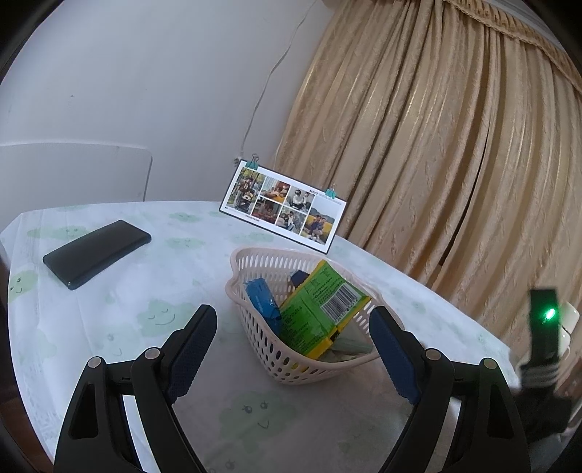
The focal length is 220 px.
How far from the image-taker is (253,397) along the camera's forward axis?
0.504 feet

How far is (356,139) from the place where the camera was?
3.120ft

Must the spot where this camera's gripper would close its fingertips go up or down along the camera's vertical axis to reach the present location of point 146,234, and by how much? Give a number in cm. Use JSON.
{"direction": "up", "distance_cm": 5.4}

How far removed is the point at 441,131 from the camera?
0.791 metres

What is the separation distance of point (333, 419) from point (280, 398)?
53mm

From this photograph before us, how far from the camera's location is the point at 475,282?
30.87 inches

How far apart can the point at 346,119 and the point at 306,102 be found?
12.72 inches

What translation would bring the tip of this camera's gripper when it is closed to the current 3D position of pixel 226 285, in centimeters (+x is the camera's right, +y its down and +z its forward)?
(-5.0, -0.5, 3.5)

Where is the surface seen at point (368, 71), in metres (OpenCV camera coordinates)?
(0.394, -0.901, 0.838)

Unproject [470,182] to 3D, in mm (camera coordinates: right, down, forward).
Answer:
(766, -276, 703)

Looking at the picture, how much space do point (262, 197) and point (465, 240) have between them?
0.885 metres

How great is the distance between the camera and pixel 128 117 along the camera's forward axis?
549 mm

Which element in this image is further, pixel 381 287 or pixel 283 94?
pixel 283 94

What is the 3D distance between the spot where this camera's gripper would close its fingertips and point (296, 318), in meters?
0.071

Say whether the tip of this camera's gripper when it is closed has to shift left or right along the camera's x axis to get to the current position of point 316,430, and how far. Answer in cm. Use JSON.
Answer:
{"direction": "right", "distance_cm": 2.1}

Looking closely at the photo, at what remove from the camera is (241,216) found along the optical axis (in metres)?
0.538

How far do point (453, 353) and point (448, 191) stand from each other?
717 millimetres

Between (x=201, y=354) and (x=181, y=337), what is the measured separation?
0.015 metres

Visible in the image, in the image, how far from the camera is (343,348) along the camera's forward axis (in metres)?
0.182

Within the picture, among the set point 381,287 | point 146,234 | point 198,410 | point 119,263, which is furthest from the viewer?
point 381,287

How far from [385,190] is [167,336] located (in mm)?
963

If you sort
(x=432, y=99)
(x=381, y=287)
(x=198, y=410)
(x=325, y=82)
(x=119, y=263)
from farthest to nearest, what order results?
(x=325, y=82)
(x=432, y=99)
(x=381, y=287)
(x=119, y=263)
(x=198, y=410)

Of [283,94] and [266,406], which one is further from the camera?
[283,94]

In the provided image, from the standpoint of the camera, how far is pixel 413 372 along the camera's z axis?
0.199ft

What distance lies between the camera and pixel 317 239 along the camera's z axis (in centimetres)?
54.8

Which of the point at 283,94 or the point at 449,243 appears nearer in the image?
the point at 449,243

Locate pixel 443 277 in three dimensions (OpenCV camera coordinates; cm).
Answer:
(70.2, 14.1, 86.0)
